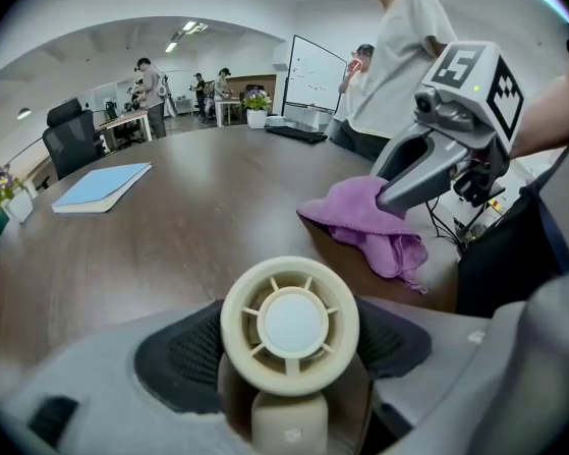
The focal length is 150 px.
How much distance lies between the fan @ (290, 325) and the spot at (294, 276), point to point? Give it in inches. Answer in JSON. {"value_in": 1.0}
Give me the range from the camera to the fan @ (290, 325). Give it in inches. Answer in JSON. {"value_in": 2.6}
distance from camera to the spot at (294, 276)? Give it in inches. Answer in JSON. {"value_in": 3.3}
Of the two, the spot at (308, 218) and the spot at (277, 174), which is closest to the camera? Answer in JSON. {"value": "spot at (308, 218)"}
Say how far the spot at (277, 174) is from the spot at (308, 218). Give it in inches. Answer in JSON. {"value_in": 4.9}
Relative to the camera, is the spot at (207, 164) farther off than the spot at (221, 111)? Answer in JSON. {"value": false}
